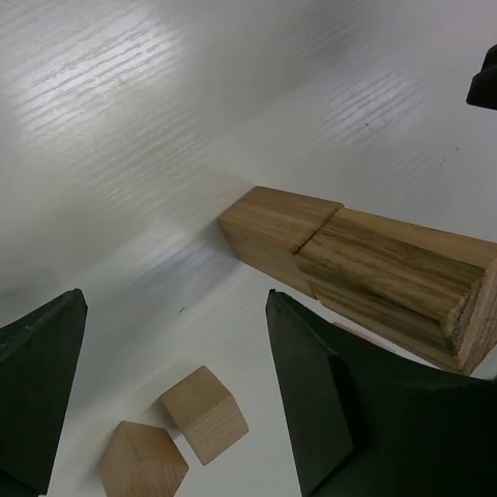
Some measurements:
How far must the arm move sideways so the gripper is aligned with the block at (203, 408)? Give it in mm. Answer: 12 mm right
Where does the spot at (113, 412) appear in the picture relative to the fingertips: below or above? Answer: below
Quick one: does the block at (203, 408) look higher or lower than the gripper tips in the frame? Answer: lower
